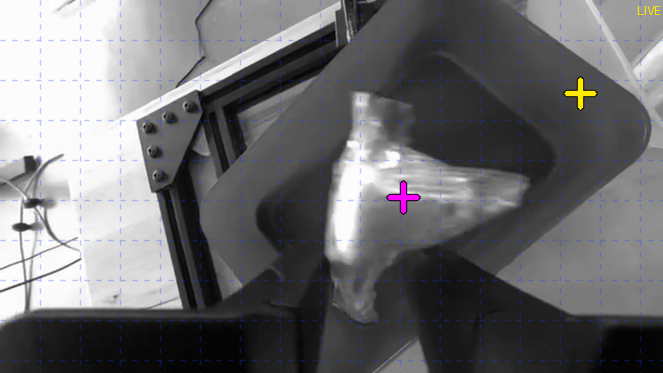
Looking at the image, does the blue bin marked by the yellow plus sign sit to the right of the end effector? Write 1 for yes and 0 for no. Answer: 1
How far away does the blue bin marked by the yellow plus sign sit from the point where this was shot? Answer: Roughly 5.6 in.
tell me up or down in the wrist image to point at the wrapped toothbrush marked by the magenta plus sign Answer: Up.
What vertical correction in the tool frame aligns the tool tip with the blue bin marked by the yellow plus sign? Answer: Up: 1.8 in.
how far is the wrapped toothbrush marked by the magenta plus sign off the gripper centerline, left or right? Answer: Right: 0.3 in.
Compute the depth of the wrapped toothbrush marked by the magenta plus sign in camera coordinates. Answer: Roughly 3.5 in.
